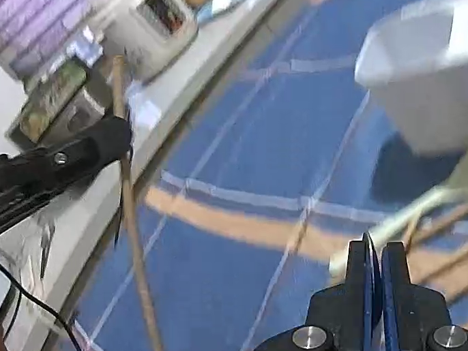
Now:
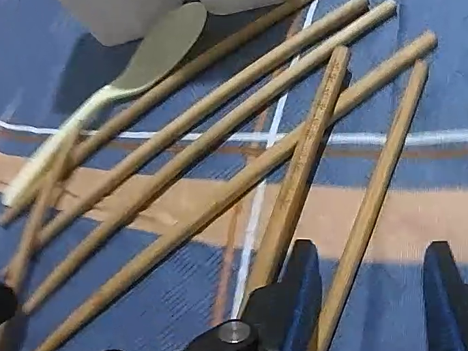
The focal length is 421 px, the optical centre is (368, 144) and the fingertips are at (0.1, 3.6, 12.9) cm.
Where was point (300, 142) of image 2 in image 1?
out of view
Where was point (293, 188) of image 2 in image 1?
out of view
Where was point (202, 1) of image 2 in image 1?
out of view
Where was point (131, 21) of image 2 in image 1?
[448, 141]
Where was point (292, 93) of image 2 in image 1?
out of view
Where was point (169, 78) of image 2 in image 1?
out of view
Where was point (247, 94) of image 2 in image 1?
out of view
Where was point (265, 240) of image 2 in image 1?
out of view
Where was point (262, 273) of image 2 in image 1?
out of view
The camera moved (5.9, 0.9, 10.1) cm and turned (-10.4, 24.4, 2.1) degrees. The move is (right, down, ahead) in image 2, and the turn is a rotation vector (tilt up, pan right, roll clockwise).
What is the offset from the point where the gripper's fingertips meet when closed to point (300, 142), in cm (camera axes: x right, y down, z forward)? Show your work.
Same point in image 1: out of view, so can't triangulate
Depth ~ 15.0 cm
Right of the camera = (x - centre x) * depth / focal length = (300 - 368) * 15.0 / 421 = -2.4 cm
Down from the camera = (y - centre y) * depth / focal length = (142 - 144) * 15.0 / 421 = -0.1 cm
From the fingertips = (right, down, depth) - fingertips = (-2.4, -0.1, 15.0) - (0.1, 3.6, 12.9) = (-2.5, -3.7, 2.1) cm
Between the fingers? no
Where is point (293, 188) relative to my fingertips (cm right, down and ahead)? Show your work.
Same point in image 1: out of view, so can't triangulate
Depth ~ 14.2 cm
Right of the camera = (x - centre x) * depth / focal length = (293 - 368) * 14.2 / 421 = -2.5 cm
Down from the camera = (y - centre y) * depth / focal length = (188 - 144) * 14.2 / 421 = 1.5 cm
From the fingertips = (right, down, depth) - fingertips = (-2.5, 1.5, 14.2) - (0.1, 3.6, 12.9) = (-2.6, -2.1, 1.3) cm
Between the fingers? no
